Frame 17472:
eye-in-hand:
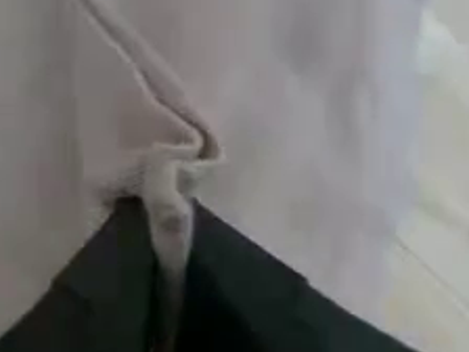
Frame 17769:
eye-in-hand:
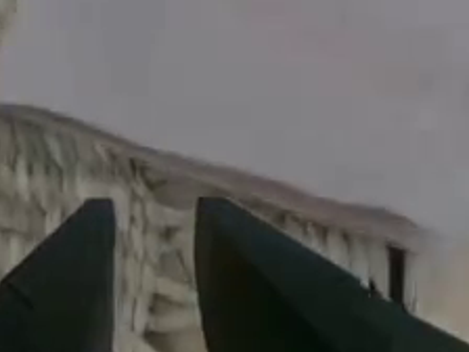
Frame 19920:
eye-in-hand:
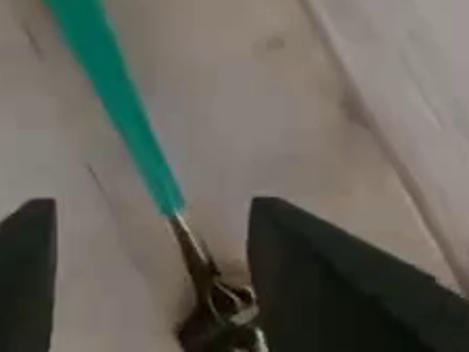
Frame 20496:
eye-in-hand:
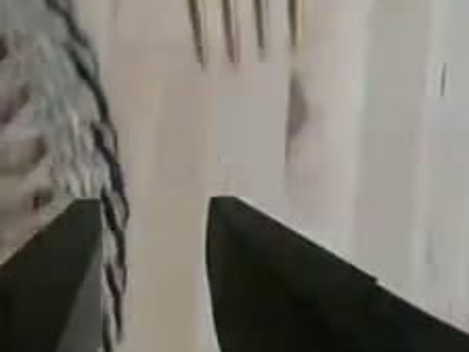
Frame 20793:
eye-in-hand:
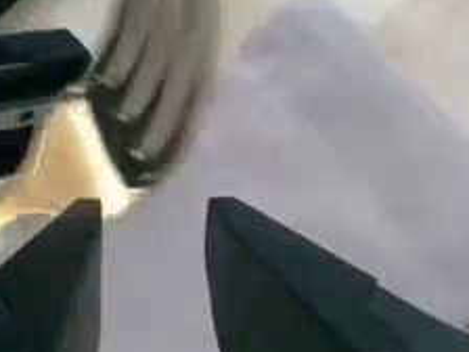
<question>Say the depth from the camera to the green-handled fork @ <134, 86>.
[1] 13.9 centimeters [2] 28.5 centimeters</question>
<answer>2</answer>
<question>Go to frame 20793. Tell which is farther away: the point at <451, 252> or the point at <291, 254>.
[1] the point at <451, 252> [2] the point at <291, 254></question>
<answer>1</answer>
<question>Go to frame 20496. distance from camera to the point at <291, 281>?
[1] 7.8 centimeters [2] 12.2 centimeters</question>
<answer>1</answer>
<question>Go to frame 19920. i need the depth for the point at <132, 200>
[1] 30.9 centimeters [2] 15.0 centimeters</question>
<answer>2</answer>
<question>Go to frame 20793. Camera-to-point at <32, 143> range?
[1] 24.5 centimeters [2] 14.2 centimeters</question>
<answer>1</answer>
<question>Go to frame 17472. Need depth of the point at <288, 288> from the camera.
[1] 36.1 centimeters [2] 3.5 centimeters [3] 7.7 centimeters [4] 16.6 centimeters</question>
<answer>3</answer>
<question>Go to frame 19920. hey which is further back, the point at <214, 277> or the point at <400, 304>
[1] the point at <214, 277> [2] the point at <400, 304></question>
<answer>1</answer>
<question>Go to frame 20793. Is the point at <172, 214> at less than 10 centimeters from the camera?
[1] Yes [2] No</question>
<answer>2</answer>
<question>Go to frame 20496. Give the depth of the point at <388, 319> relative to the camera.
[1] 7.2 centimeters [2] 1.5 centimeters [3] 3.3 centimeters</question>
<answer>1</answer>
